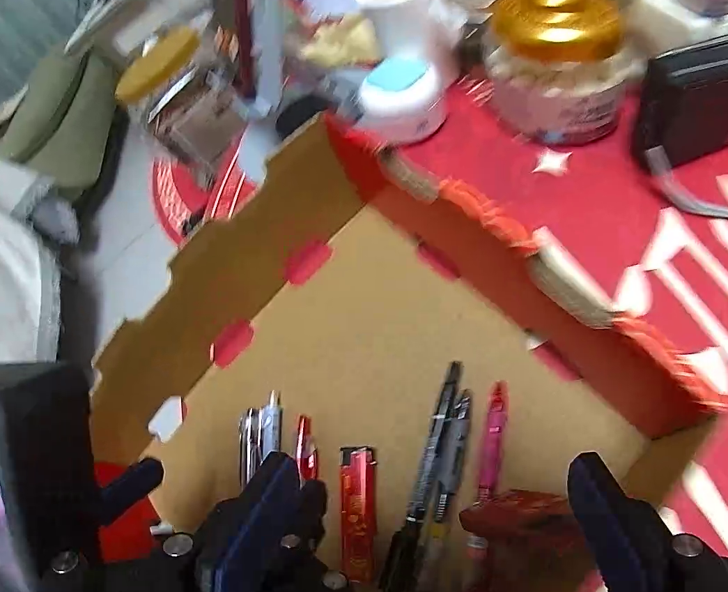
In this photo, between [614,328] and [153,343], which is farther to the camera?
[153,343]

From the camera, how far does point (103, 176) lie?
4.713 feet

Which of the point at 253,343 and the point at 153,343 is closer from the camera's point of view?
the point at 153,343

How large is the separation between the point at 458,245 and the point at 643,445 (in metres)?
0.145

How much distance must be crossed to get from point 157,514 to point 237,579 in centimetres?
25.5

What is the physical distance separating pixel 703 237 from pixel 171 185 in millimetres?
617

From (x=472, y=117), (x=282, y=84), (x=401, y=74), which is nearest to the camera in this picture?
(x=282, y=84)

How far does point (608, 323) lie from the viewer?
0.139 metres

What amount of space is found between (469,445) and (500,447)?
1.9 cm

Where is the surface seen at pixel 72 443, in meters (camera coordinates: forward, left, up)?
(0.083, 0.073, -0.032)

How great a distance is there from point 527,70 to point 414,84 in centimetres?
8.0

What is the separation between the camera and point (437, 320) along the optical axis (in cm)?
25.0

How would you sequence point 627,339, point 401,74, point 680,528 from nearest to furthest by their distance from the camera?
point 627,339 → point 680,528 → point 401,74

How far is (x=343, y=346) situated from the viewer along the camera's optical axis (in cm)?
26.6

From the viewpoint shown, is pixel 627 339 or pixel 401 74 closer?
pixel 627 339

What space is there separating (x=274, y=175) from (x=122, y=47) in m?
1.128

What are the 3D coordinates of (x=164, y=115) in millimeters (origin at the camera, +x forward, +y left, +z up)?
(387, 212, 189)

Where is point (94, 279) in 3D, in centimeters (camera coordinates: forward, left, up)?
(116.4, 85.5, 7.3)

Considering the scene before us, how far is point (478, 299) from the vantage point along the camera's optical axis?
0.246 m

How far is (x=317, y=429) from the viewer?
24.9cm

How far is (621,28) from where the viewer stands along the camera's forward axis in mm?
196

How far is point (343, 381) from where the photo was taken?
25.6 centimetres

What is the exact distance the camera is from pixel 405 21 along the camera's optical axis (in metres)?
0.270
